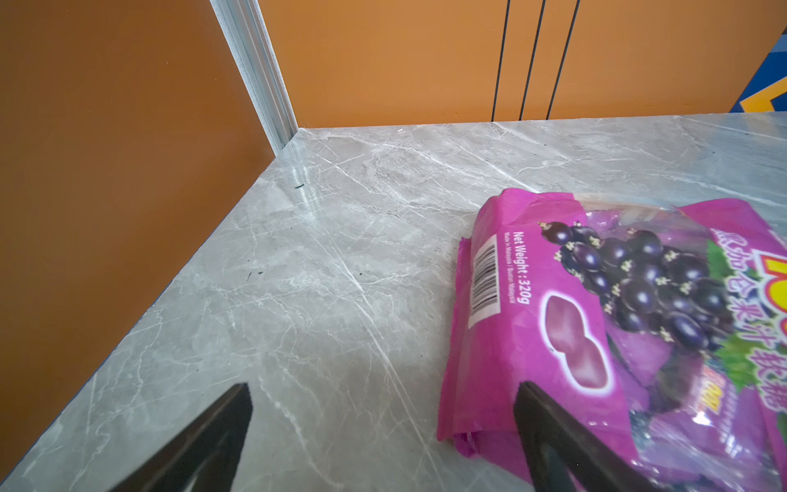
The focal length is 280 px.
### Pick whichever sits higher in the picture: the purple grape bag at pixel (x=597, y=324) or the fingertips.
In the picture, the purple grape bag at pixel (x=597, y=324) appears higher than the fingertips.

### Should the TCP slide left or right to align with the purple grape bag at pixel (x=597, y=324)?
Right!

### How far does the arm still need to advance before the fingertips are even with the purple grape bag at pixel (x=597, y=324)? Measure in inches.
Roughly 1.2 inches ahead of the tips.

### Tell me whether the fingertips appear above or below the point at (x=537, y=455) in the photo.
In the photo, the fingertips are above the point at (x=537, y=455).

